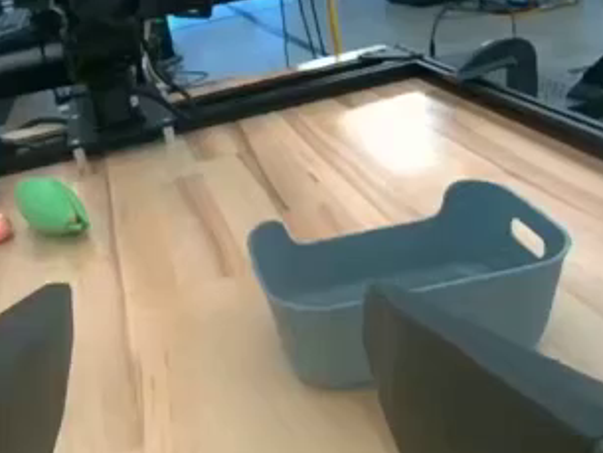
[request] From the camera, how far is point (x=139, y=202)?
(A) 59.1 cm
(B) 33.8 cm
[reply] A
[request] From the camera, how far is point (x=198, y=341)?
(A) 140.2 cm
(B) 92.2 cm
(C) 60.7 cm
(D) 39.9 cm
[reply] D
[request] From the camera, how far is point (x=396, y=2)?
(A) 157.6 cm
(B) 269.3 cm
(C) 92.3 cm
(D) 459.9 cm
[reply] D
